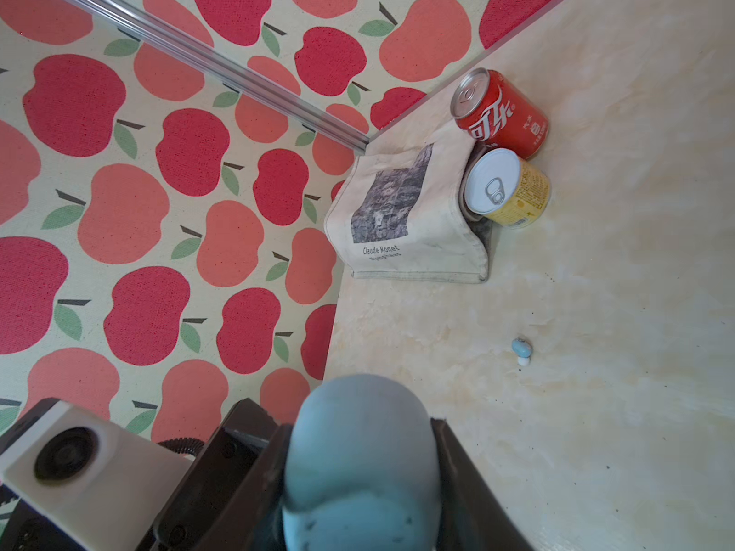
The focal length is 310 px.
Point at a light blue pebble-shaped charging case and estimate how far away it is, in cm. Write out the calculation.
Pixel: (358, 429)
Opposite edges: (285, 462), (438, 462)
Size in the image = 438 - 285 = 153 px
Actual size ≈ 4.0 cm
Distance from the camera = focal length · actual size / size in the image = 310 · 4.0 / 153 = 8.1 cm
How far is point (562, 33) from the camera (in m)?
0.402
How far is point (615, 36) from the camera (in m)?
0.343
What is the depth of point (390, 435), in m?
0.080
